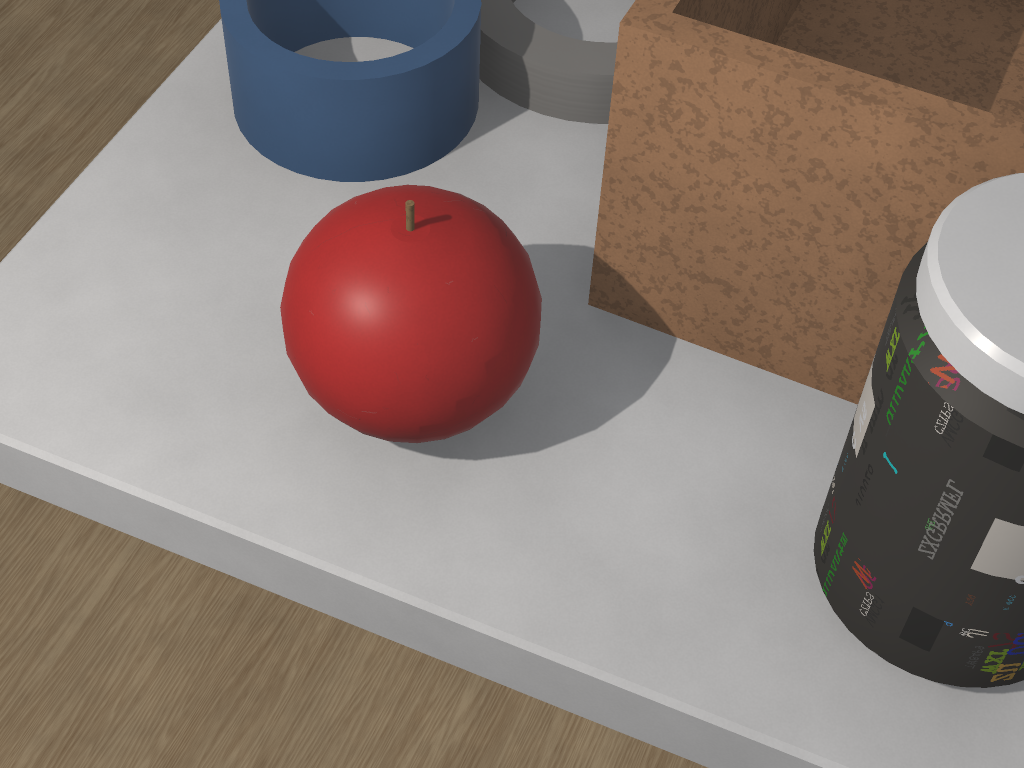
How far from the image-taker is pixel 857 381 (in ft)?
1.632

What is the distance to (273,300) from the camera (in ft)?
1.722

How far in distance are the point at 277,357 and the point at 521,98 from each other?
0.155m

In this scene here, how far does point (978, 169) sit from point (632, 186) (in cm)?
10.9

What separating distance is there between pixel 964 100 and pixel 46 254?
356 millimetres

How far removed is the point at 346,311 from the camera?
43.7cm

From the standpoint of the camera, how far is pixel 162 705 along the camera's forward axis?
1.391m

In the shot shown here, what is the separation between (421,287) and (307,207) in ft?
0.439

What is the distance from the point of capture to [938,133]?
41.5cm

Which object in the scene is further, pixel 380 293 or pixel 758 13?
pixel 758 13

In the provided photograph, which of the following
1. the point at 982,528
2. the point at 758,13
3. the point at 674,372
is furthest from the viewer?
the point at 758,13

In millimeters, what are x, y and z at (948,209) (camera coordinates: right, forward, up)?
(107, 374, 43)

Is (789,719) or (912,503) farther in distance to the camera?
(789,719)

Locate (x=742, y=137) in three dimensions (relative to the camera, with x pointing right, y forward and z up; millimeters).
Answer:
(68, 447, 72)

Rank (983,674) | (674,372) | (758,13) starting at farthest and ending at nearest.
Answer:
1. (758,13)
2. (674,372)
3. (983,674)

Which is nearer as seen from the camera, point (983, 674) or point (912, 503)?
point (912, 503)

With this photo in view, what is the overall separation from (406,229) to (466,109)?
14.1 centimetres

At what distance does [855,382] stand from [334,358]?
0.570ft

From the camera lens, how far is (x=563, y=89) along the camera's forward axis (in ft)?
1.901

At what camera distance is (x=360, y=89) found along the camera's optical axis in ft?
1.741

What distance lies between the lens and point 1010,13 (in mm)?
639

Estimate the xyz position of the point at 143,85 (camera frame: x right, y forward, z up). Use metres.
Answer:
(-0.469, 1.938, 0.380)

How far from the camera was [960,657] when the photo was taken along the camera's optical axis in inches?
16.59
